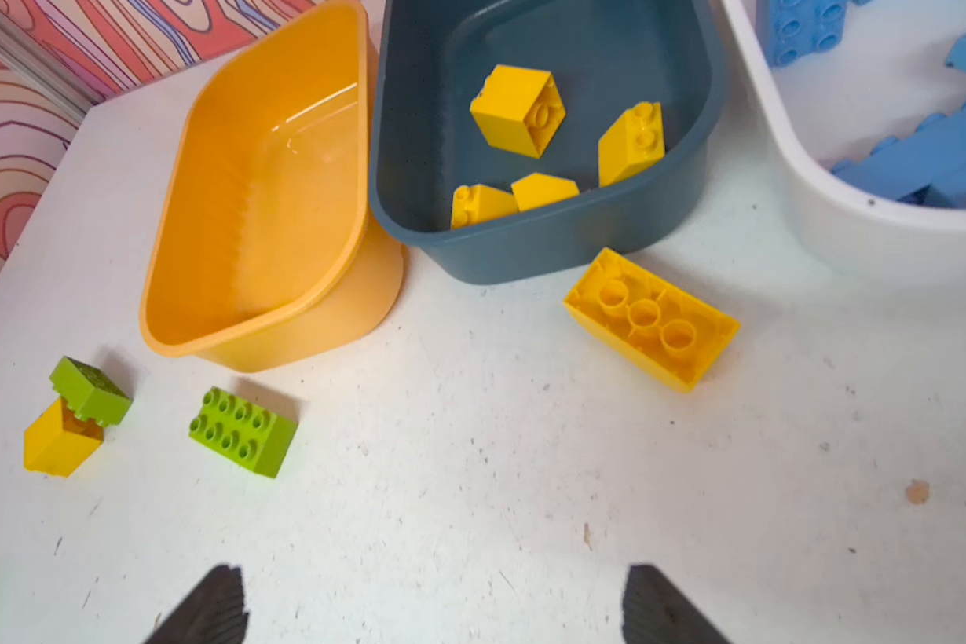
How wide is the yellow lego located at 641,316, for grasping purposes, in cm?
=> 3.5 centimeters.
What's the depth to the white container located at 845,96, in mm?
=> 241 millimeters.
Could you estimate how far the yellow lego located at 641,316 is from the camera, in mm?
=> 226 millimeters.
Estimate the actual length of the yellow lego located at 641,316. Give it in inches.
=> 2.4 inches.
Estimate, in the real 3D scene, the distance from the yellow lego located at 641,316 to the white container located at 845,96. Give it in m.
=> 0.138 meters.
